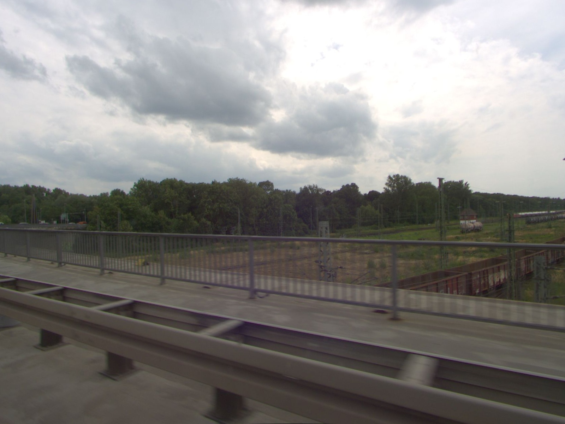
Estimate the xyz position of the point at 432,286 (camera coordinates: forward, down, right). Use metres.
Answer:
(30.66, 6.38, 13.48)

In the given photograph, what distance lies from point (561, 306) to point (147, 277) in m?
40.3

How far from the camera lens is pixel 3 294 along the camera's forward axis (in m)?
4.09

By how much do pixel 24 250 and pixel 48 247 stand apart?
6.66ft

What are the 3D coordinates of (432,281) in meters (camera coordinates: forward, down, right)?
(35.77, 7.01, 15.69)

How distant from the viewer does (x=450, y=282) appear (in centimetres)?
3243

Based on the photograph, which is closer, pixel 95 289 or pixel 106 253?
pixel 95 289

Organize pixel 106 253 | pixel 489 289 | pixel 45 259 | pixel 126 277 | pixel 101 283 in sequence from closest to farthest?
pixel 101 283 → pixel 126 277 → pixel 106 253 → pixel 45 259 → pixel 489 289

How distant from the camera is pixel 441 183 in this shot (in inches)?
2084

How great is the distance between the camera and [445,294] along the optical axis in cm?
3167

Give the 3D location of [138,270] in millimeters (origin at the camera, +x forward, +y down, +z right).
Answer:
(8641, 1398, -3540)

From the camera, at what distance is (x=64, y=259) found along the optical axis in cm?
975

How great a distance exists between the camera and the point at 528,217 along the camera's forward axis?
44567 mm

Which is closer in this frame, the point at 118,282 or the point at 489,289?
the point at 118,282

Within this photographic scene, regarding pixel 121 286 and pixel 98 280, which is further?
pixel 98 280

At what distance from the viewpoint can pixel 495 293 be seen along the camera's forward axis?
40181 mm

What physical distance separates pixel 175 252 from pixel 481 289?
38.3 m

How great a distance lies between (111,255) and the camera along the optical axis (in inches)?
328

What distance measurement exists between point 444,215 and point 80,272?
5320 cm

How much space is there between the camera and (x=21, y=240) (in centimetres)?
1191

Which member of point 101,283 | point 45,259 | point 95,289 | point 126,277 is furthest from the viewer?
point 45,259

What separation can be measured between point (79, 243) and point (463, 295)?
114ft

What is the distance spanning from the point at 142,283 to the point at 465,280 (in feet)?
114
